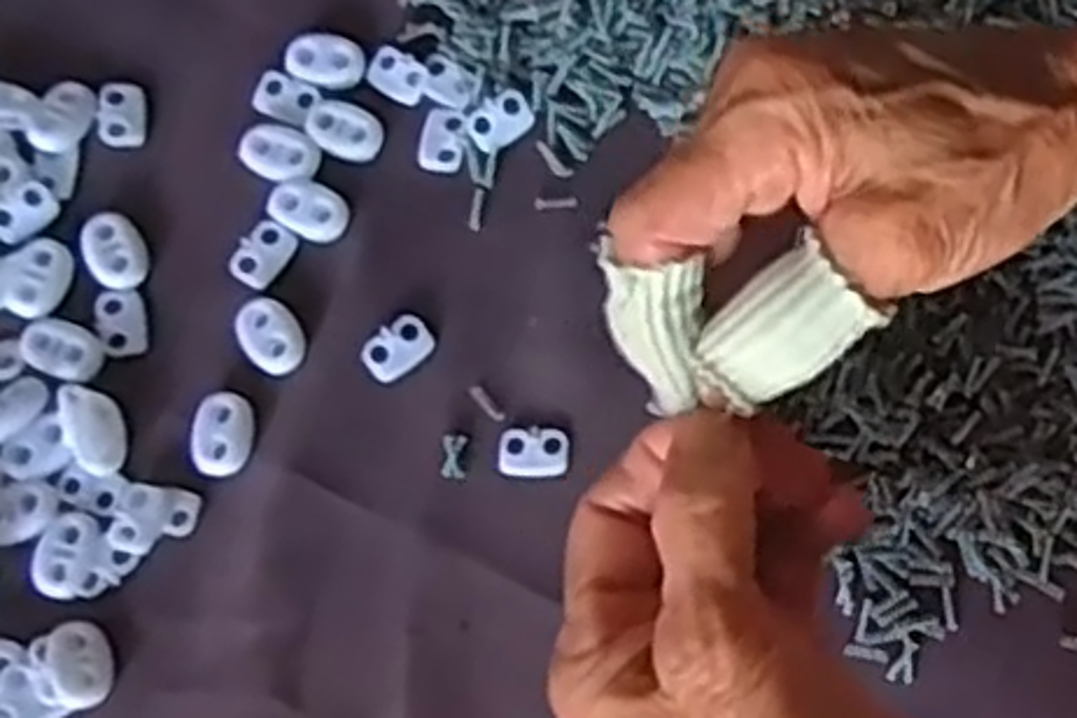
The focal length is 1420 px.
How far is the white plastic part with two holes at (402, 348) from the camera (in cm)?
39.1
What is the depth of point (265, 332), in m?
0.389
